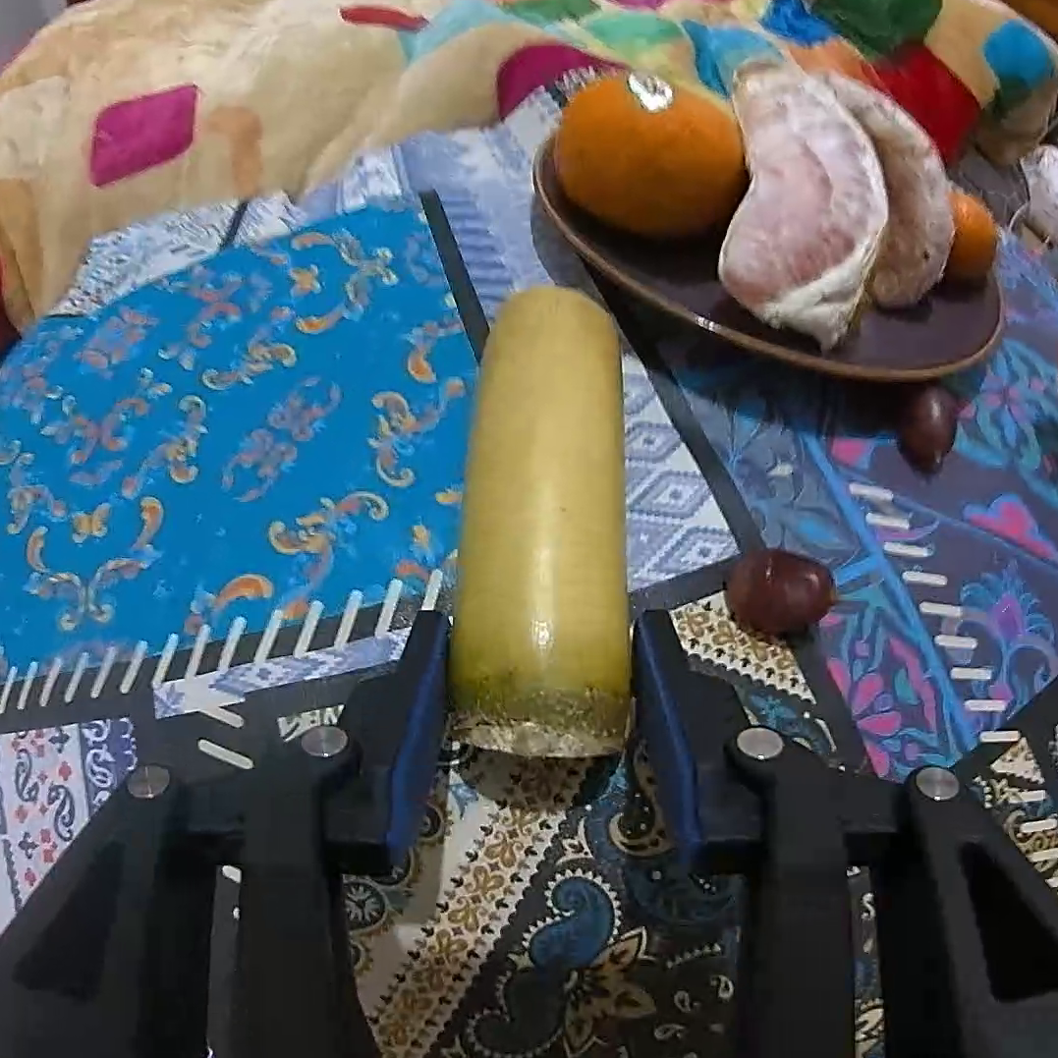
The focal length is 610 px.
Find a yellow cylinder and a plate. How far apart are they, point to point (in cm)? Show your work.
Yellow cylinder: pixel (547, 511), depth ≈ 11.8 cm
Plate: pixel (920, 339), depth ≈ 17.9 cm
Gap in the image plane ≈ 14.1 cm
Depth gap = 17.9 - 11.8 = 6.1 cm
Distance = sqrt(gap in the image plane^2 + depth gap^2) = sqrt(14.1^2 + 6.1^2) = 15.4 cm
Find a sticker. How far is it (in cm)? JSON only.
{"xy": [649, 92], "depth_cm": 15.6}
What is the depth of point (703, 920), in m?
0.10
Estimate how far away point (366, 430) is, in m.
0.16
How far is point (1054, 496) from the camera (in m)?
0.16
